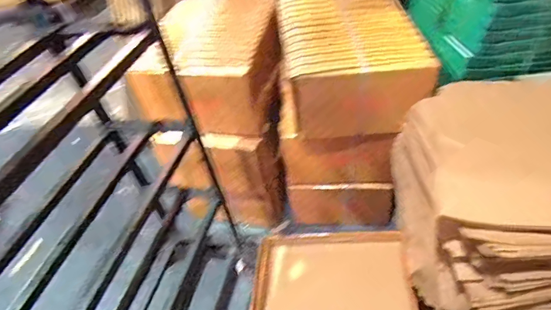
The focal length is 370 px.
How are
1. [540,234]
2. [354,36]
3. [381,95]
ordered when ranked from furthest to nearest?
[354,36]
[381,95]
[540,234]

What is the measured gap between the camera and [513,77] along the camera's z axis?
1004 mm

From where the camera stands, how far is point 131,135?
1.00 m

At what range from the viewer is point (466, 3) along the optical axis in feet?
3.37

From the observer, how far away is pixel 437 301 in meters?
0.63

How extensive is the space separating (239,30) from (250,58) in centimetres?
21.8

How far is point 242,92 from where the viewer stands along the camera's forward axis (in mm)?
979

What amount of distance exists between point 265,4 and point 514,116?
0.82 m

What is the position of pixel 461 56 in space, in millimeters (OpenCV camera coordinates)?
(546, -286, 1058)

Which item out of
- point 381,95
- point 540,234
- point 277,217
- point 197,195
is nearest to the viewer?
point 540,234

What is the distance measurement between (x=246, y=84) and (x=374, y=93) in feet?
1.06

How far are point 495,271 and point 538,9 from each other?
0.73m

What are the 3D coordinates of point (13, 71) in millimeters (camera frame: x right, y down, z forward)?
(-470, -148, 723)

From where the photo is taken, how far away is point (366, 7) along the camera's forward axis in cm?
111.4

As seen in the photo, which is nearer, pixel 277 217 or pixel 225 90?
pixel 225 90

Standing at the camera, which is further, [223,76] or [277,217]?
[277,217]

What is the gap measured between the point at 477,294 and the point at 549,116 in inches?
19.35

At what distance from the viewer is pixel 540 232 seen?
467mm

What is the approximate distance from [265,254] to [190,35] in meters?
0.89

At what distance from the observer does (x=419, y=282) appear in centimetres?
68.0

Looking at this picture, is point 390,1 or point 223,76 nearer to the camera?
point 223,76

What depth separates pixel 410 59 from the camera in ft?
2.91

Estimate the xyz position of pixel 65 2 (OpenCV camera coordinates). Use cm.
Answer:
(-39.2, -28.6, 75.6)
